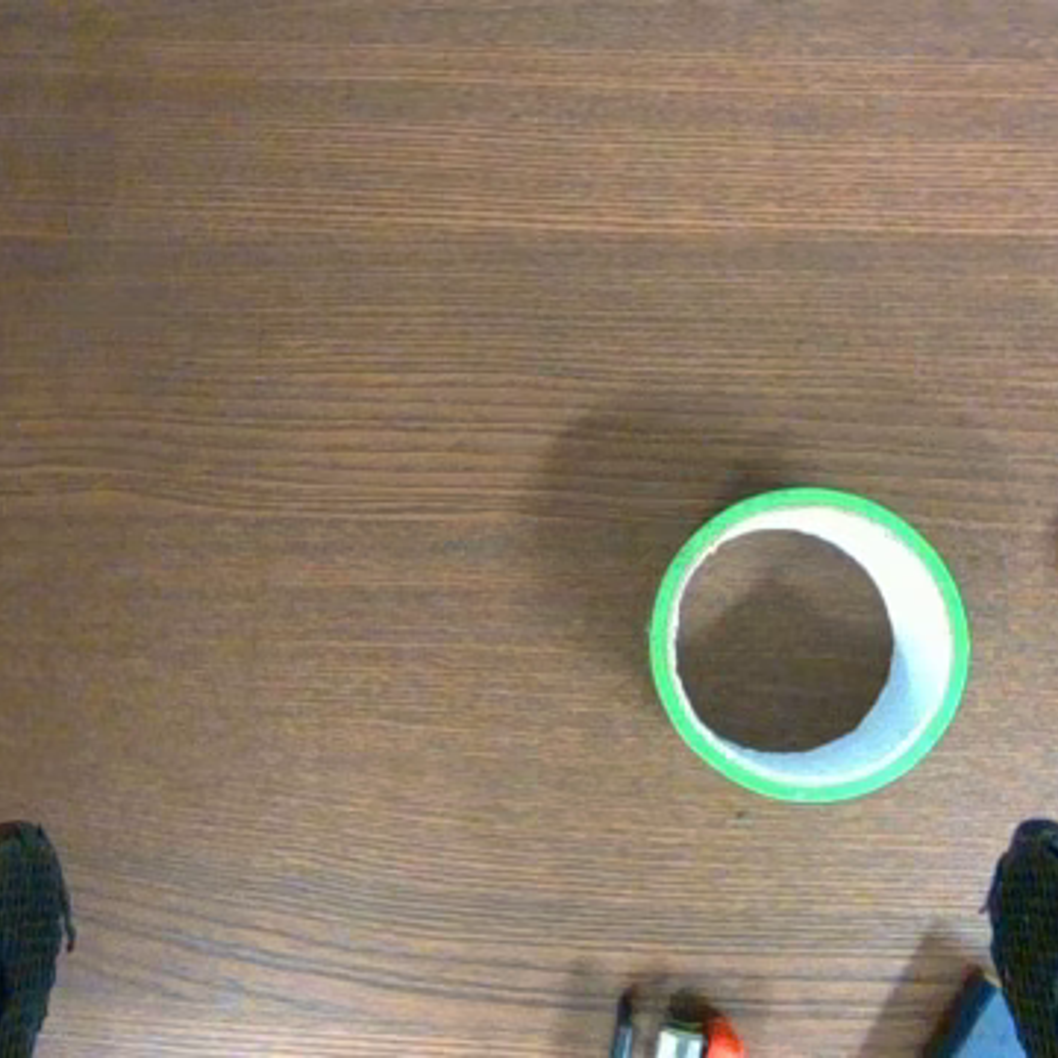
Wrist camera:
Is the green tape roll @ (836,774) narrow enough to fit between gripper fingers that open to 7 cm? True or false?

false

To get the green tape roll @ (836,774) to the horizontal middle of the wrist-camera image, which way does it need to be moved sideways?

left

